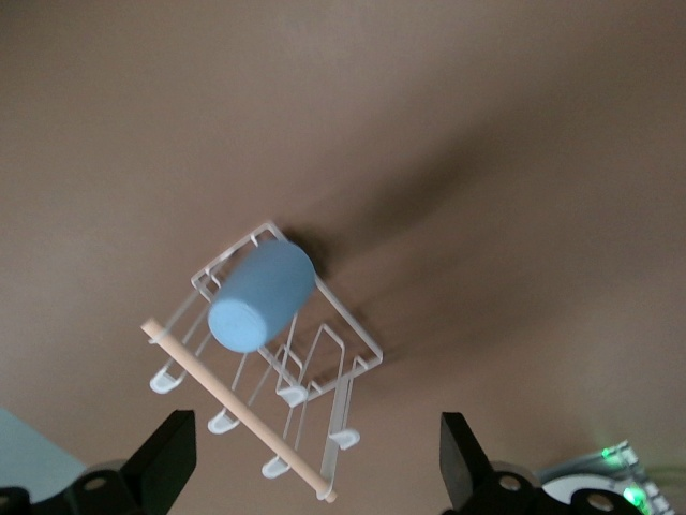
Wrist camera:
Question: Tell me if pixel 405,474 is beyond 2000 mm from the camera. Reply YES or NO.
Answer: NO

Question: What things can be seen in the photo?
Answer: blue cup, white wire rack, gripper fingers, device with green lights

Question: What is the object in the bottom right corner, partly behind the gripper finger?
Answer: a device with green lights

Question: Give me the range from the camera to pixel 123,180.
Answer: 462 mm

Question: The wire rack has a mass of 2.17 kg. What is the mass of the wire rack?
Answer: 2.17 kg

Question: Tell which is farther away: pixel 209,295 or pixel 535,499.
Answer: pixel 209,295

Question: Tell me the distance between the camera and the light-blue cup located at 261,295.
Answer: 351 mm

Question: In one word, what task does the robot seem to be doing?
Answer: Racking

